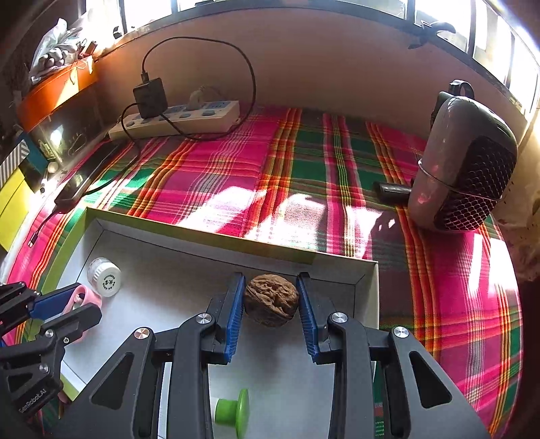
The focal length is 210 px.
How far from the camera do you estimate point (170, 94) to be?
329 mm

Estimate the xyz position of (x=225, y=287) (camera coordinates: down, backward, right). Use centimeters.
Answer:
(4.1, -13.4, -2.9)

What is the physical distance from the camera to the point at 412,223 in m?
0.17

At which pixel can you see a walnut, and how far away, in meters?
(271, 301), 0.103 meters

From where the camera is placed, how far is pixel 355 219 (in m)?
0.17

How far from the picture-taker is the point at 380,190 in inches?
7.42

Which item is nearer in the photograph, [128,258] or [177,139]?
[128,258]

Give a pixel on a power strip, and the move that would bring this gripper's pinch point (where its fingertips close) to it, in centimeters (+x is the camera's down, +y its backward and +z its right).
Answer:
(176, 118), offset (-20.1, -13.5, -14.3)

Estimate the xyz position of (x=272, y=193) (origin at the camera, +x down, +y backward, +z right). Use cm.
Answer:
(-3.1, -19.0, 0.4)

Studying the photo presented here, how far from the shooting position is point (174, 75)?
0.979ft

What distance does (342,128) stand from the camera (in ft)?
0.93

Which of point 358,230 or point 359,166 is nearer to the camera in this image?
point 358,230

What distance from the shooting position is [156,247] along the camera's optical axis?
5.99 inches

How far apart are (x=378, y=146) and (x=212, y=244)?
26.4 cm

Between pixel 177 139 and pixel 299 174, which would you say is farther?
pixel 177 139

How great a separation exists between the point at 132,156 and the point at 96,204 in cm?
10.1

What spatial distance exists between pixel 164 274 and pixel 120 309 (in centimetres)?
4.9

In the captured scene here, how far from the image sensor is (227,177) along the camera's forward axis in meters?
0.21

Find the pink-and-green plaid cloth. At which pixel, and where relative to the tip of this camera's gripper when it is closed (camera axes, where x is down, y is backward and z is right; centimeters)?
(236, 176), offset (-8.8, -7.9, -3.4)

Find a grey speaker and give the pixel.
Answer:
[462, 165]

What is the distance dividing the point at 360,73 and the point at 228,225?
1.062 feet
